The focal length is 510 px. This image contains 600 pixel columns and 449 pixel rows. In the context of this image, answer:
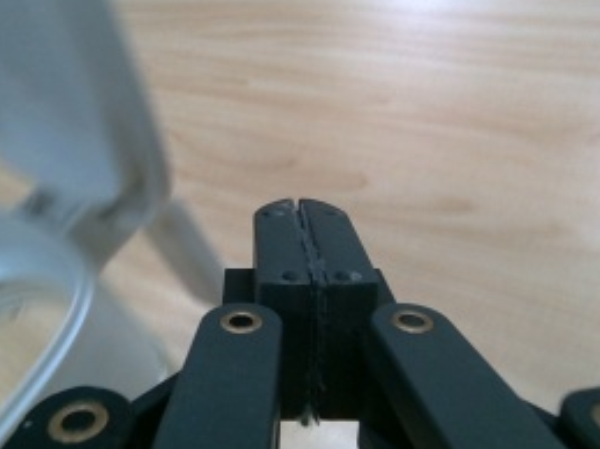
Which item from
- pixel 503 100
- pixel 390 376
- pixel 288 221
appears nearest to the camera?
pixel 390 376

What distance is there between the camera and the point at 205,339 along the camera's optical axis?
6.7 centimetres

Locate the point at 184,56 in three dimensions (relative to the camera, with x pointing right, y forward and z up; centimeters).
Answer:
(-8.8, 37.5, 12.8)

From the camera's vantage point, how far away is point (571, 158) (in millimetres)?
231

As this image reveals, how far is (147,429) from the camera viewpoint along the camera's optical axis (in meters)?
0.061

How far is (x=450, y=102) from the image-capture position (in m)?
0.274

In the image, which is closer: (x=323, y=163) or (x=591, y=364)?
(x=591, y=364)

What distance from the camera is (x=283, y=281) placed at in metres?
0.079

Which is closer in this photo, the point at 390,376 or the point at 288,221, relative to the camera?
the point at 390,376

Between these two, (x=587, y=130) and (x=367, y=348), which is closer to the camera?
(x=367, y=348)

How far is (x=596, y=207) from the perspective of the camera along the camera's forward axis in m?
0.211

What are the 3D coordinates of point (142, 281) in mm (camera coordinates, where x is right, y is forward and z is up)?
(-74, 231, -27)

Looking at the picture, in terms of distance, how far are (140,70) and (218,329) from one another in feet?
1.155

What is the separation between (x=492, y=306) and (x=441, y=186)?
6.5 centimetres

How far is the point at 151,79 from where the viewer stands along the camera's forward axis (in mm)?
362

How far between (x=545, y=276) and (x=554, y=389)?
0.145 feet

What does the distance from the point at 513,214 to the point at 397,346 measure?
0.167m

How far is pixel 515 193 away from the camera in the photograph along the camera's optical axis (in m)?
0.224

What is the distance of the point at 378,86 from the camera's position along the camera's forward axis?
297mm

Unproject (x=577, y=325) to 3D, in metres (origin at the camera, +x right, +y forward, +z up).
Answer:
(0.094, 0.180, -0.034)

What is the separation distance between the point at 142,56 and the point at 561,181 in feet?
1.025

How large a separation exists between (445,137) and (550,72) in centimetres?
7.2

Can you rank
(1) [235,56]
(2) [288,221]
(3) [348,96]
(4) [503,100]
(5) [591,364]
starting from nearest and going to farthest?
(2) [288,221] → (5) [591,364] → (4) [503,100] → (3) [348,96] → (1) [235,56]
